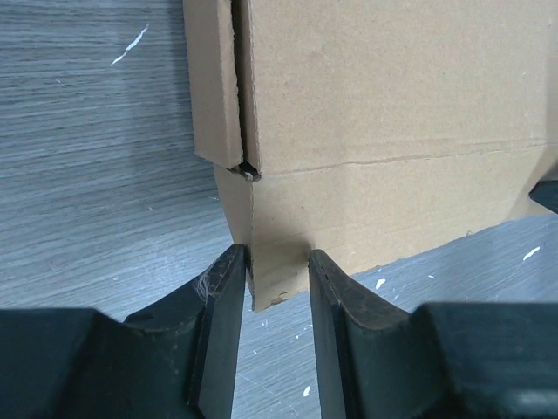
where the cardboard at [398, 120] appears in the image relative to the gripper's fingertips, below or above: above
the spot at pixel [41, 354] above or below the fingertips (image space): below
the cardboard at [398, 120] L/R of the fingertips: right
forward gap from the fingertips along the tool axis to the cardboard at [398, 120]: 4.2 cm
